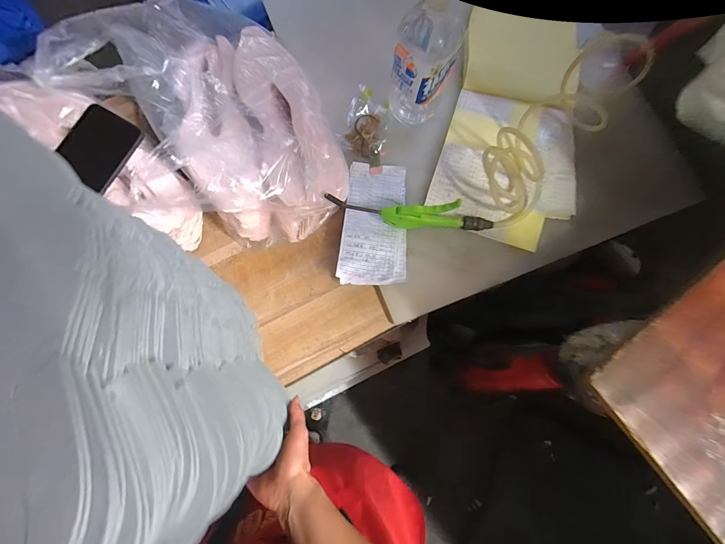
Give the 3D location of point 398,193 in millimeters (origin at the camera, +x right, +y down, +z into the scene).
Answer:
(59, -129, 548)

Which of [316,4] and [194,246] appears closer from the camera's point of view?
[194,246]

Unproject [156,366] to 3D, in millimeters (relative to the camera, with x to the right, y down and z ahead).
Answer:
(-149, 68, 241)

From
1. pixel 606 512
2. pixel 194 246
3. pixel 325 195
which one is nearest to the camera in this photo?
pixel 325 195

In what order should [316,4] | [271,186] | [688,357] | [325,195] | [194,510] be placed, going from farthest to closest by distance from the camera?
[316,4]
[325,195]
[271,186]
[688,357]
[194,510]

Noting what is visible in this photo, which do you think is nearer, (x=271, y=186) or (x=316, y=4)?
(x=271, y=186)

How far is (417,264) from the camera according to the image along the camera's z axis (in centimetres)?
56.6

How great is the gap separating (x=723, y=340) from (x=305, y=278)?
0.50m

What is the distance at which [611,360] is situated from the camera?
1.098 feet

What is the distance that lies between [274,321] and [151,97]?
35.5cm

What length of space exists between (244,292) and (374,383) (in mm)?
694

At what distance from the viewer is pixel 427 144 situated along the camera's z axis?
0.58m

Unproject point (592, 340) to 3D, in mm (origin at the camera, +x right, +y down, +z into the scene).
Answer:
(254, 76, 368)

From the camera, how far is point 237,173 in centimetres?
42.5

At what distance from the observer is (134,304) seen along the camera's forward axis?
23.2 cm

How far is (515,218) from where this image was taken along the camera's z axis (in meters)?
0.55

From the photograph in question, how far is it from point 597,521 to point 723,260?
1.21 metres

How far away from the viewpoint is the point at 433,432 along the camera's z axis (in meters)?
1.04

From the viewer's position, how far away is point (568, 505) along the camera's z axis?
3.849ft

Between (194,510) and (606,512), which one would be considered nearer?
(194,510)

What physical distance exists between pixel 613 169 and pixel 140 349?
0.75 meters

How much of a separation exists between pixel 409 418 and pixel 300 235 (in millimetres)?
763

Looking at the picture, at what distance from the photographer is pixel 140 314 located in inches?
9.33
